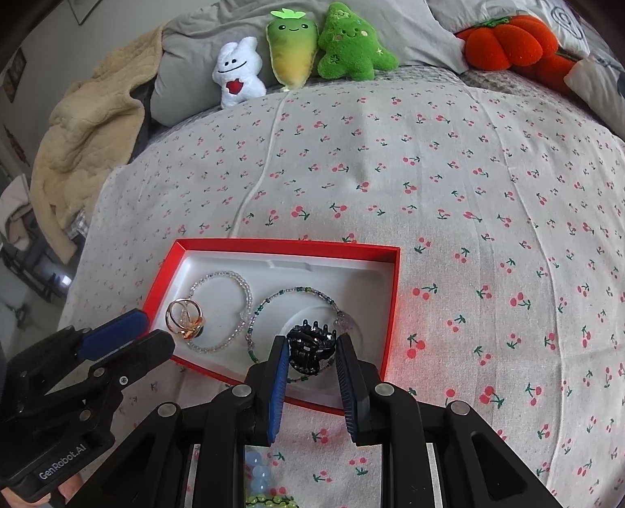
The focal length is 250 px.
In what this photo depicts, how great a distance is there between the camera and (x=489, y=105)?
245 millimetres

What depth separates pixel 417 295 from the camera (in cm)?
16.6

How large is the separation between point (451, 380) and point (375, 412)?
93 millimetres

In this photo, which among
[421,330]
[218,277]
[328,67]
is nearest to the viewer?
[421,330]

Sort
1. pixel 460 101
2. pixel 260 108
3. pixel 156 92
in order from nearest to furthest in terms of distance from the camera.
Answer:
pixel 460 101 → pixel 260 108 → pixel 156 92

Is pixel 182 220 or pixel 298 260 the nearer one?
pixel 298 260

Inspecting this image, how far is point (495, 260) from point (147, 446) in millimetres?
226

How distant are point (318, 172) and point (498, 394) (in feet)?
0.85

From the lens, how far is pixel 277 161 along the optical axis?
0.30 m

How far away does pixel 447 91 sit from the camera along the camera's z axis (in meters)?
0.27

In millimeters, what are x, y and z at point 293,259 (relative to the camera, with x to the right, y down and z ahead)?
(-12, 4, 162)

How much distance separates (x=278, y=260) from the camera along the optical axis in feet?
0.54

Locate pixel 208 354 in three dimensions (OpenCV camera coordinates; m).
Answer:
(-0.068, 0.065, 0.145)

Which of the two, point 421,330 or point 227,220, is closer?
point 421,330

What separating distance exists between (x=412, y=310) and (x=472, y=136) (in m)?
0.23

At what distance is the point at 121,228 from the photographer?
0.38 meters

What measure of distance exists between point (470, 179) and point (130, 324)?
1.048 ft

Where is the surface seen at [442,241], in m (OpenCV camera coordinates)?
(0.101, -0.012, 0.177)

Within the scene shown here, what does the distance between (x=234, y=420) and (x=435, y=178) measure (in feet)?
0.83

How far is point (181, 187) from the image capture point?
0.34 meters

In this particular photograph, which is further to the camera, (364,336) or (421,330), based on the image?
(421,330)

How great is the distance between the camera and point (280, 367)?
0.302ft

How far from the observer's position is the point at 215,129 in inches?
14.06
